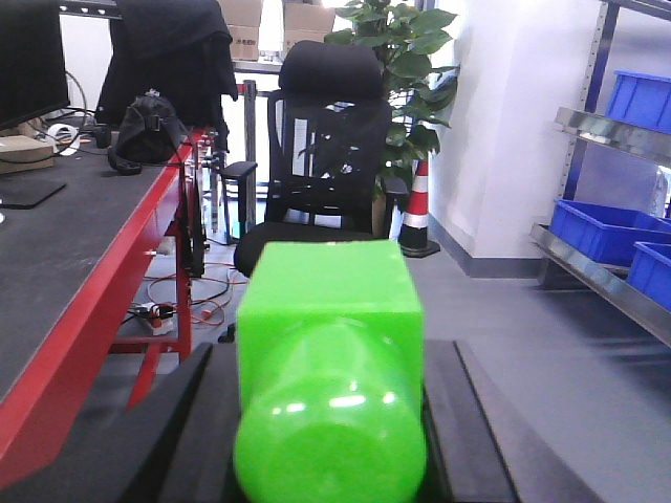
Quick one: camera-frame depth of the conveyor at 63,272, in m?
0.78 m
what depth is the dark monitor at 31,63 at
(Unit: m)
1.10 m
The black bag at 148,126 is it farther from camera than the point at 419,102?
No
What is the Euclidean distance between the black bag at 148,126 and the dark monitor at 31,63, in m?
0.29 m
